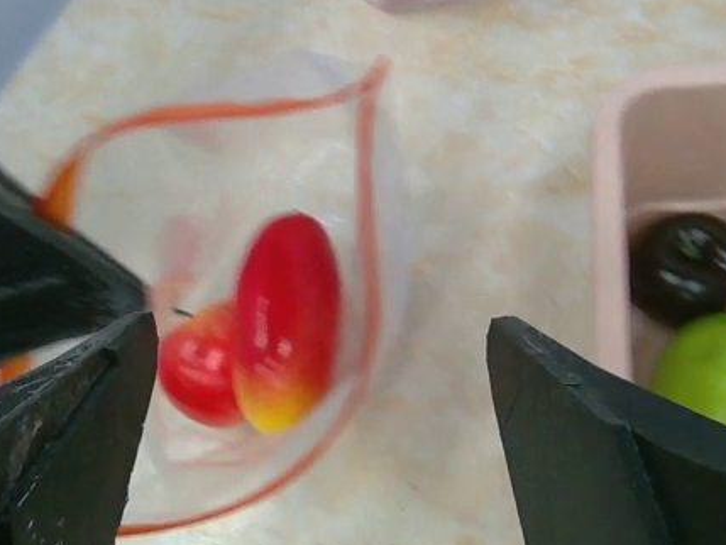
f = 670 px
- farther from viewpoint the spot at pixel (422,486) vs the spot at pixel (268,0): The spot at pixel (268,0)
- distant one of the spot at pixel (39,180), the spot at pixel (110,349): The spot at pixel (39,180)
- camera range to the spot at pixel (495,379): 14.6 centimetres
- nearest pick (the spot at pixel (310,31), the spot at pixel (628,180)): The spot at pixel (628,180)
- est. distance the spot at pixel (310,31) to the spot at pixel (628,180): 32.0 centimetres
